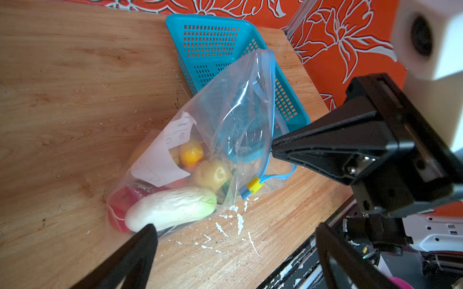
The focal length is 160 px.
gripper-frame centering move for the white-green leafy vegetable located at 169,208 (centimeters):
8.3 to the left / 8.1 down
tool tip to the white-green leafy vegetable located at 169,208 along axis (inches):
3.5
